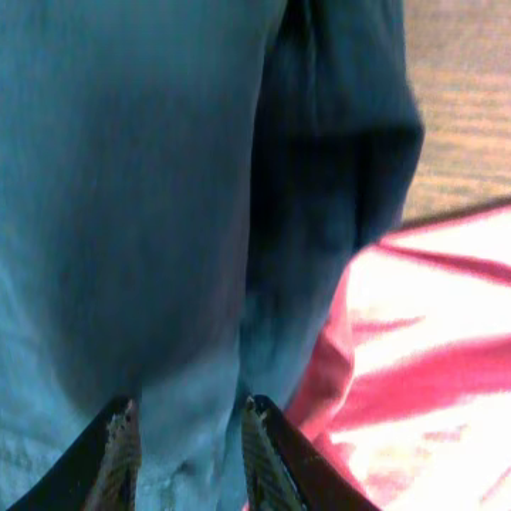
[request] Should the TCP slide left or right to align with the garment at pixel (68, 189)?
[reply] Left, as far as I can tell.
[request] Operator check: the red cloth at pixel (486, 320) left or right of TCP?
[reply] Hmm, right.
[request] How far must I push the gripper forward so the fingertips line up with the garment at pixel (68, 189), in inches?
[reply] Roughly 3.7 inches.
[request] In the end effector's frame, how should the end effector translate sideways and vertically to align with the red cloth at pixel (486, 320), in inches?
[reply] Shift 4.8 inches right and 1.3 inches down.
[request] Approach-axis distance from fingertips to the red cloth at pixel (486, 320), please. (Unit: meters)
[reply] 0.087 meters in the pointing direction.
